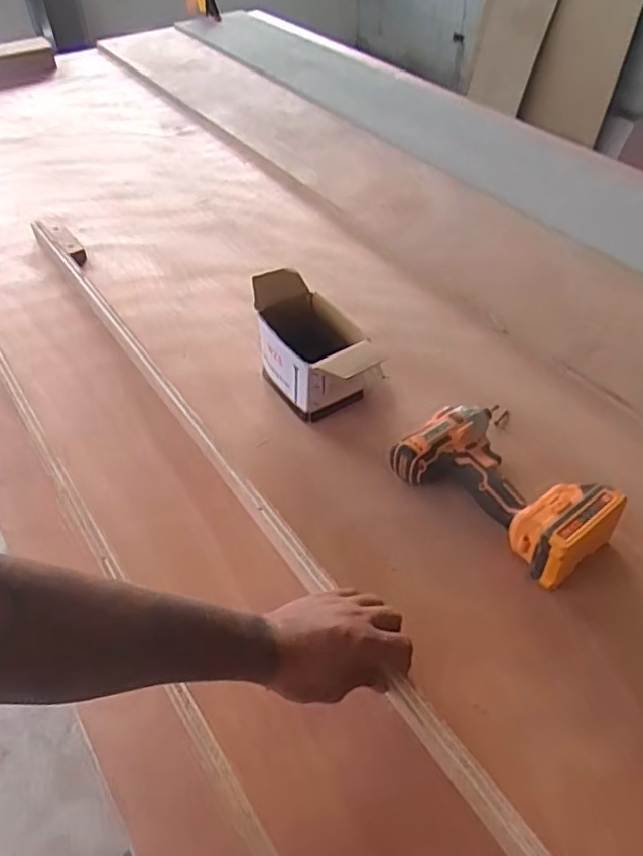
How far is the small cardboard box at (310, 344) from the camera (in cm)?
85.2
